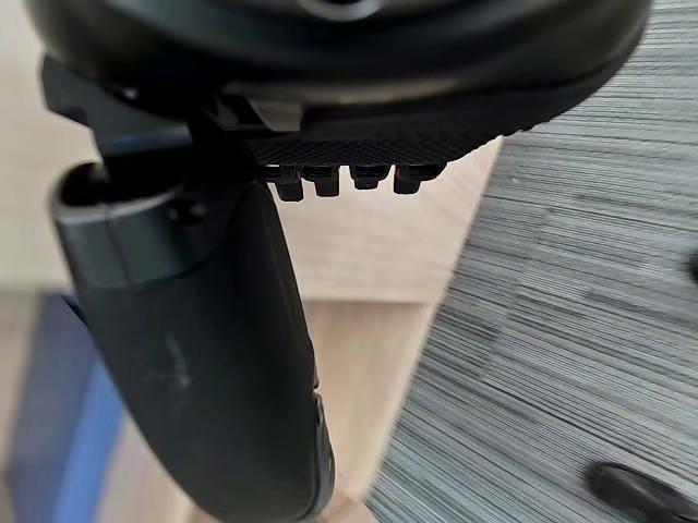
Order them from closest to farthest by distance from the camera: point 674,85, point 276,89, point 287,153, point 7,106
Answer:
1. point 276,89
2. point 287,153
3. point 7,106
4. point 674,85

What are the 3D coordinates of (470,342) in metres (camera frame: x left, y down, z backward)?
(-0.201, 0.137, -0.576)

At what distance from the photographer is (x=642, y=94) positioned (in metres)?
0.475

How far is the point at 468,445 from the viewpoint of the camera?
56.4 centimetres

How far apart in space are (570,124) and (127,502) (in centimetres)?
74.1

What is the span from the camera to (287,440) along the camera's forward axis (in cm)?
6.6

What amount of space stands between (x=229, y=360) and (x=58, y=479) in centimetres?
40.5

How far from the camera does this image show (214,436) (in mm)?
60

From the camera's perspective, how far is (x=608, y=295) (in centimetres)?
48.1

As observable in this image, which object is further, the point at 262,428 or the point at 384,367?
the point at 384,367

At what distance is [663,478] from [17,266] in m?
0.702

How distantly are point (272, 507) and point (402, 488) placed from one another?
2.185 ft

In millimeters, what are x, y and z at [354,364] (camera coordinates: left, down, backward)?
(2, 194, -635)

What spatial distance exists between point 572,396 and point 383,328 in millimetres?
308

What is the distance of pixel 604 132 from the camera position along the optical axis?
0.499 metres

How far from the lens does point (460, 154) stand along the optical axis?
0.075 metres

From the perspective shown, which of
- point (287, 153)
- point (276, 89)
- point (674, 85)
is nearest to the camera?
point (276, 89)

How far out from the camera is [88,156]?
173mm

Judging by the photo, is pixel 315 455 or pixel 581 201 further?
pixel 581 201

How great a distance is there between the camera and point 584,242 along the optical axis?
50.2 centimetres

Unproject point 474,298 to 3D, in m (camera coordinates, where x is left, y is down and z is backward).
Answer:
(-0.209, 0.059, -0.578)

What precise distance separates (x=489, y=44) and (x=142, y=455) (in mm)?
375

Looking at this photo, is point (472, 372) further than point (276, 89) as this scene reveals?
Yes
